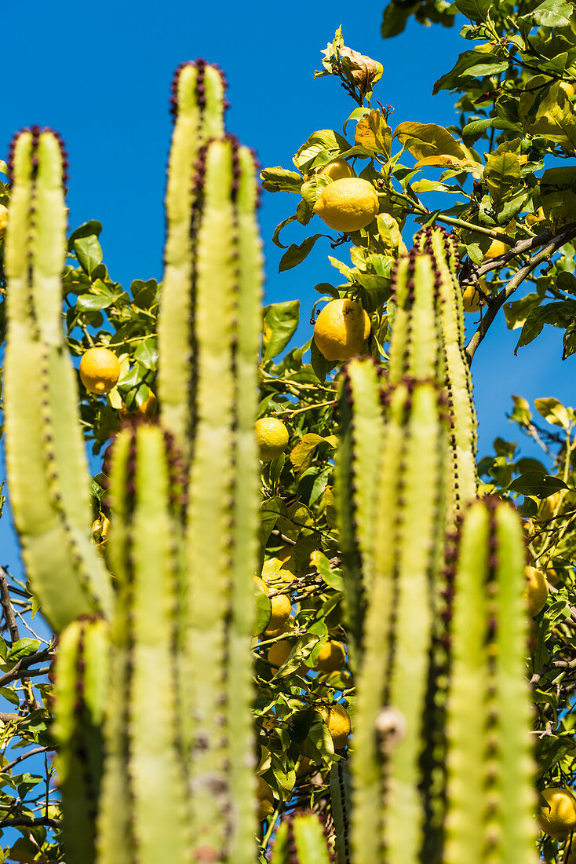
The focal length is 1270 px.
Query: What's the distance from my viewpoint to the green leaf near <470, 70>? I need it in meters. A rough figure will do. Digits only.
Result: 1.59
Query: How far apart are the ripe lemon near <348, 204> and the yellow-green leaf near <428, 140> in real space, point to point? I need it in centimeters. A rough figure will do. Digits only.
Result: 16
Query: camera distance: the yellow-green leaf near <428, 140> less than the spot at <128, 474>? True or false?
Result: false
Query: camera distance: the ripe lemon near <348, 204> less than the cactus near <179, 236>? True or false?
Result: false
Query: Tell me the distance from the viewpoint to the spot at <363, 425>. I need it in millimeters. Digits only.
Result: 1114
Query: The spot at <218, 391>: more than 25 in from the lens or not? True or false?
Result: true
